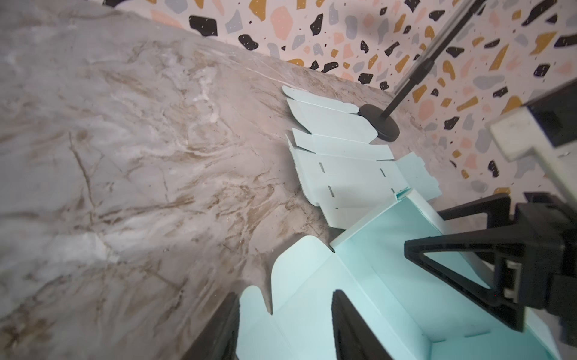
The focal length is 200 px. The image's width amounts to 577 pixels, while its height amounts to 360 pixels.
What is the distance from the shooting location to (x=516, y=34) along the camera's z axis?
51.1 cm

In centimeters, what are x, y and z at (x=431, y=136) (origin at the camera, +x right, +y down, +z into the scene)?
(49.0, -16.6, 67.3)

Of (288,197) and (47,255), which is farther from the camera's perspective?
(288,197)

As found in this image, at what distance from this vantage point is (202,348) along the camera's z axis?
6.4cm

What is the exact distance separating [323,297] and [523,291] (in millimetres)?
146

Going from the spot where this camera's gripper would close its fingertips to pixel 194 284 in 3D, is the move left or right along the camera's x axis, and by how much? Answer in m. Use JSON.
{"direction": "left", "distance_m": 0.079}

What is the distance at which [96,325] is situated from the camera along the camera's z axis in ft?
0.469

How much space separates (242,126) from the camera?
1.030 ft

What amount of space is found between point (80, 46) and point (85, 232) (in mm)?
266

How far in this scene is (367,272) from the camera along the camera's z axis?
0.244 metres

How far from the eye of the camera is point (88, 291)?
0.494 feet

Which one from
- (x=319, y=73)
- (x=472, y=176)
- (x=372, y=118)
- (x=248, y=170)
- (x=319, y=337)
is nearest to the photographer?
(x=319, y=337)

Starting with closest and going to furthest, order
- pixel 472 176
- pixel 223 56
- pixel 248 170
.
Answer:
pixel 248 170
pixel 223 56
pixel 472 176

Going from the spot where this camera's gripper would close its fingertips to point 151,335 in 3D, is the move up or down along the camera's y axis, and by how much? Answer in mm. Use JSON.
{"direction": "down", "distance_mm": 51}

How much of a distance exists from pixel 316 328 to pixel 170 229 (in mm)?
165

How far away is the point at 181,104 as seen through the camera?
11.42 inches

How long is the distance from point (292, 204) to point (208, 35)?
43.1cm

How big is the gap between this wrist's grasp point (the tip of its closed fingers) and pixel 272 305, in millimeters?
111

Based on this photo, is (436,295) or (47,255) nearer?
(47,255)

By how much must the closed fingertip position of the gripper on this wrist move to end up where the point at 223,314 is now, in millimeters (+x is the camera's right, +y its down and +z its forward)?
(-23, -5, -15)

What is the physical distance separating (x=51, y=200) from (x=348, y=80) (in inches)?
26.10

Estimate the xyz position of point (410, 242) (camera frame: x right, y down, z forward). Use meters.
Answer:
(0.114, 0.045, 0.184)

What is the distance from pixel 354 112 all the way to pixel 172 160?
413 mm

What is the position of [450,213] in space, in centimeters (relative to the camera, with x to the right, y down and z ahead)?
(17.1, 2.4, 20.9)

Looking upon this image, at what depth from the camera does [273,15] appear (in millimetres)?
464

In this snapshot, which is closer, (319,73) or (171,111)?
(171,111)

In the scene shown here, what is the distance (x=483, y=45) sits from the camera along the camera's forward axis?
0.563 metres
